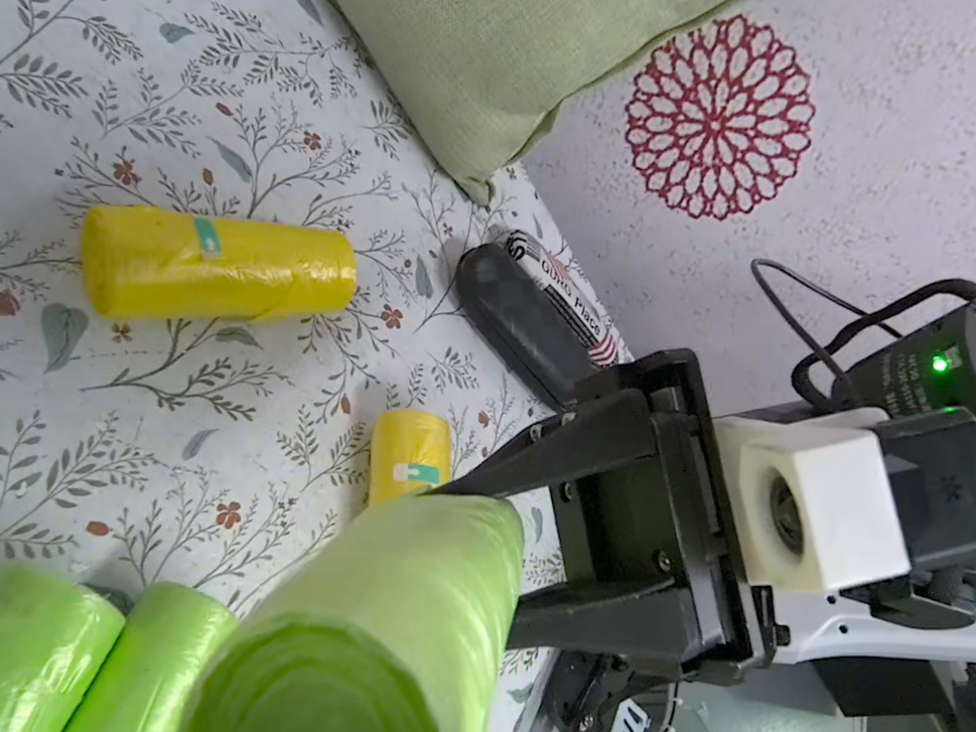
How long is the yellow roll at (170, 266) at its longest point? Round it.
5 inches.
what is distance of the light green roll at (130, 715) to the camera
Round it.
10 inches.
